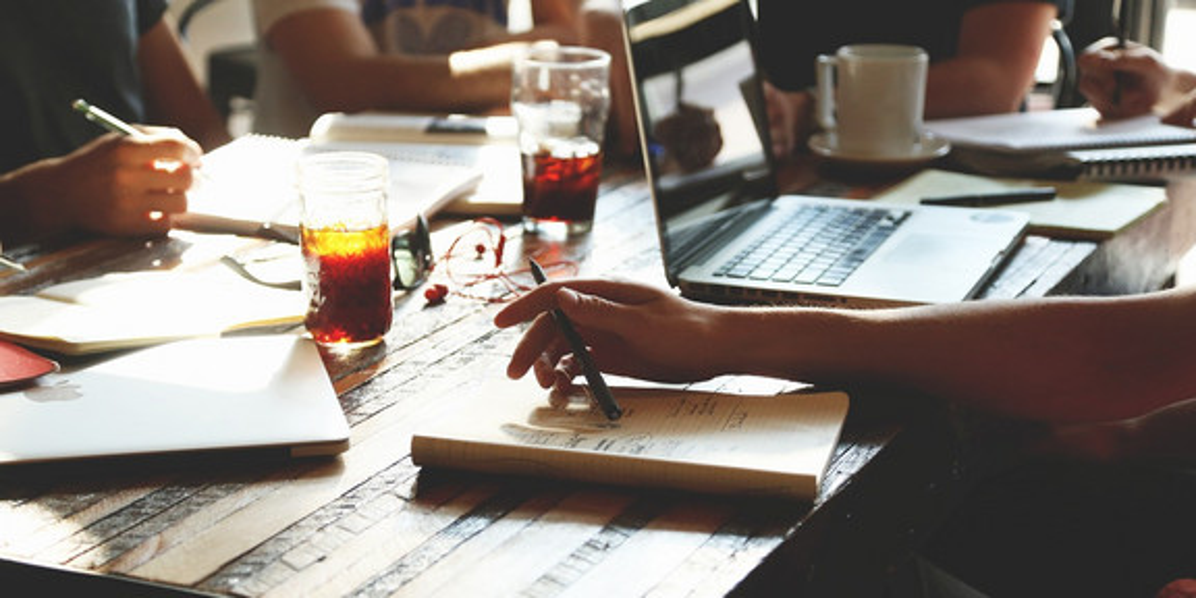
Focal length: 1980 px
[request] Which is the more distant of the eyeglasses @ (283, 273) and the black pen @ (582, 356)?
[reply] The eyeglasses is deeper.
[request] The notepad @ (644, 439) length? Roughly is fine.
[reply] Roughly 0.2 meters.
[request] how far away is the laptop keyboard from the camera in this shot
Roughly is fine.
[reply] The camera is 1.4 meters from the laptop keyboard.
